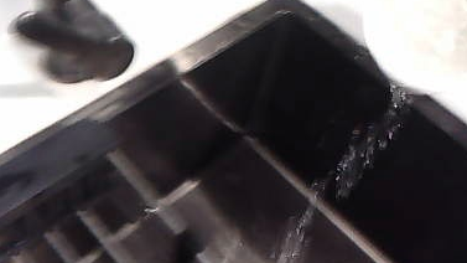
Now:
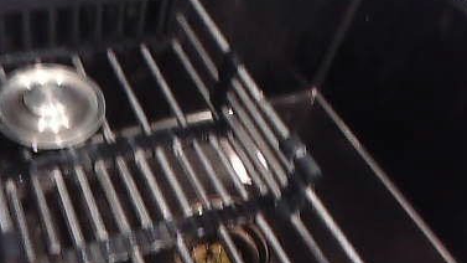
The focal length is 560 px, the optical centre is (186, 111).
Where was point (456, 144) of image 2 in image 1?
[399, 195]
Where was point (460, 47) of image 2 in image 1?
[385, 113]
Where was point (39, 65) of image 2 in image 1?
out of view
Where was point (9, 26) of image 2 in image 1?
out of view
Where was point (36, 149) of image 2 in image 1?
out of view
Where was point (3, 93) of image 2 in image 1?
out of view
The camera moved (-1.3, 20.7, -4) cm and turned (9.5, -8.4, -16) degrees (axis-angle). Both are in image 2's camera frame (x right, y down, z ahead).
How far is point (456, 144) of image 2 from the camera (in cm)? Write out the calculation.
Same point in image 1: (399, 195)
Lens distortion: small
With the camera's turn undone = (399, 195) rotated by (-9.5, 8.4, 16) degrees = (462, 378)
Parallax in y = 378 - 144 = 234 px
Pixels from centre = 378 - 111 = 267 px
Depth = (focal length * move down - pixels from centre * move ahead) / parallax = (560 * 20.7 - 267 * (-4)) / 234 = (11592 - (-1068)) / 234 = 12660 / 234 = 54.1 cm
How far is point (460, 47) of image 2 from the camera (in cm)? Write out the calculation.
Same point in image 1: (385, 113)
Lens distortion: small
With the camera's turn undone = (385, 113) rotated by (-9.5, 8.4, 16) degrees = (466, 281)
Parallax in y = 281 - 47 = 234 px
Pixels from centre = 281 - 111 = 170 px
Depth = (focal length * move down - pixels from centre * move ahead) / parallax = (560 * 20.7 - 170 * (-4)) / 234 = (11592 - (-680)) / 234 = 12272 / 234 = 52.4 cm
